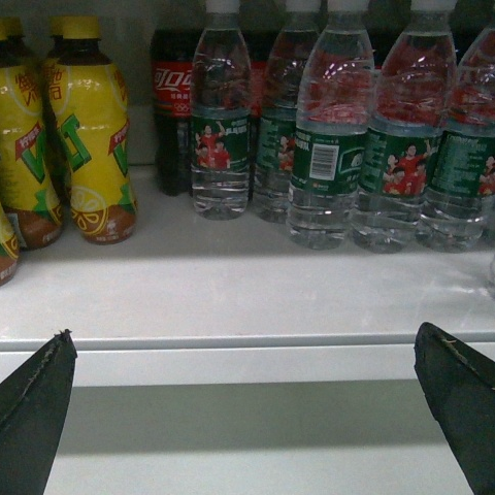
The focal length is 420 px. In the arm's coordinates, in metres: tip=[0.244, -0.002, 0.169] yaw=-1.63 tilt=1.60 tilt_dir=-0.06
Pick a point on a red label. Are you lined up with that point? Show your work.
Red label: at (172, 104)
Where the gripper would land, going straight down: below the image
Gap right in the image ≈ -0.044 m
Gap up in the image ≈ 0.400 m
Image right, in the arm's axes = (cos(yaw), sin(yaw)) = (cos(-1.63), sin(-1.63)) = (-0.059, -0.998)
Image up, in the arm's axes = (-sin(yaw), cos(yaw)) = (0.998, -0.059)
Move = gap right · image right + gap up · image up = -0.044 · (-0.059, -0.998) + 0.400 · (0.998, -0.059) = (0.402, 0.020) m
Goal = tip + move = (0.244, -0.002) + (0.402, 0.020) = (0.646, 0.018) m
Length of the move = √(0.402² + 0.020²) = 0.402 m
Lined up (within 0.02 m)? 0.402 ≥ 0.02, so no
